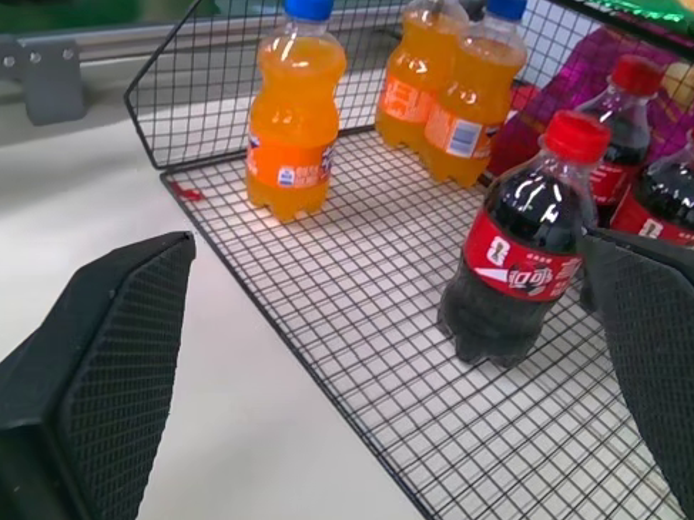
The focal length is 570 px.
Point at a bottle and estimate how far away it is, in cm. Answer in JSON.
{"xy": [302, 59], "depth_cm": 34.2}
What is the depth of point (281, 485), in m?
0.261
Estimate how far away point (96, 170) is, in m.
0.419
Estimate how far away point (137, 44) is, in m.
0.469
